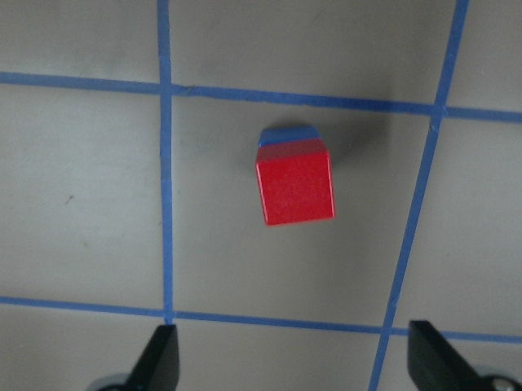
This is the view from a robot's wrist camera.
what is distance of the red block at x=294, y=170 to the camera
25.6cm

